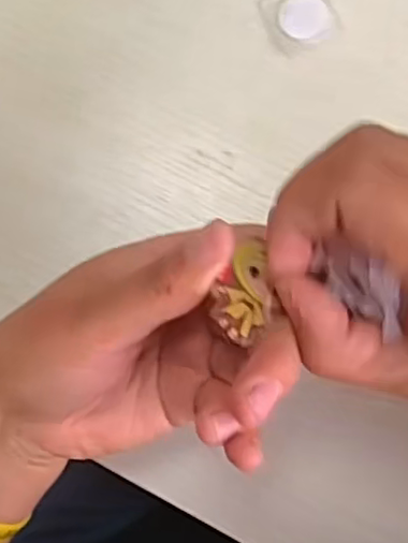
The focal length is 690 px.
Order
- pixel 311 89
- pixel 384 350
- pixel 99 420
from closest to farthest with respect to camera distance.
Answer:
1. pixel 384 350
2. pixel 99 420
3. pixel 311 89

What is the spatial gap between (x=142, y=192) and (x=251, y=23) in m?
0.099

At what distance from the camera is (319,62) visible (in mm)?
340

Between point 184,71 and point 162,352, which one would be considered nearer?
point 162,352

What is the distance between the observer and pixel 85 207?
33.7 cm

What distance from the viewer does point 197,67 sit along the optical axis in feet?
1.128

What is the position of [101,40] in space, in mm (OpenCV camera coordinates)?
(-51, -115, 347)

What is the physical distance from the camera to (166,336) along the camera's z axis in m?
0.253

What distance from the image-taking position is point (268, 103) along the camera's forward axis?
0.339 metres

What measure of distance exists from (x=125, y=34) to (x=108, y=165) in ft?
0.218

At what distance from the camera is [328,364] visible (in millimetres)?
213

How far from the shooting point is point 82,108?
343 mm

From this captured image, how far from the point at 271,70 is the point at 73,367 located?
189 mm

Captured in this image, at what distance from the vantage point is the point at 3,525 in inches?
10.96

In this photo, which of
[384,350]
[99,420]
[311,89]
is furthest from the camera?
[311,89]

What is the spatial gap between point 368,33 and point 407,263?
18.8 cm

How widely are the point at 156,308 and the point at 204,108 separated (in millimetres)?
153

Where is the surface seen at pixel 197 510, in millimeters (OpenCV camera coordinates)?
(-3, 110, 317)

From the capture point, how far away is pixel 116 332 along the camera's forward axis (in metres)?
0.222

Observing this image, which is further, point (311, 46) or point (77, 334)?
point (311, 46)

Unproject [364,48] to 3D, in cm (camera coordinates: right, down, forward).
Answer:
(7.5, -10.5, 33.8)

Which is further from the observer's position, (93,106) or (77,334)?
(93,106)

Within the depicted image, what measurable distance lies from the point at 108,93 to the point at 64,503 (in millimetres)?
309
